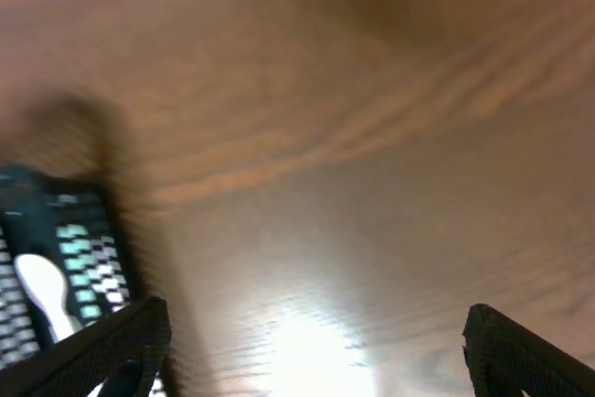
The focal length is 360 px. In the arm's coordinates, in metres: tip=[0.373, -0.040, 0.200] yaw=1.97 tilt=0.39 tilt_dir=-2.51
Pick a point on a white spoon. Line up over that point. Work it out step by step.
White spoon: pixel (42, 277)
Going straight down, the gripper lands at: (338, 225)
Error right in the picture ≈ -0.269 m
Error up in the picture ≈ -0.051 m
Picture right, in the arm's axes = (cos(yaw), sin(yaw)) = (cos(1.97), sin(1.97)) = (-0.389, 0.921)
Picture up, in the arm's axes = (-sin(yaw), cos(yaw)) = (-0.921, -0.389)
Move = error right × picture right + error up × picture up = -0.269 × (-0.389, 0.921) + (-0.051) × (-0.921, -0.389) = (0.152, -0.228) m
Target = tip + move = (0.373, -0.040) + (0.152, -0.228) = (0.525, -0.268) m
Distance to move = √(0.152² + (-0.228)²) = 0.274 m
Lined up to begin with (within 0.02 m)? 0.274 ≥ 0.02, so no
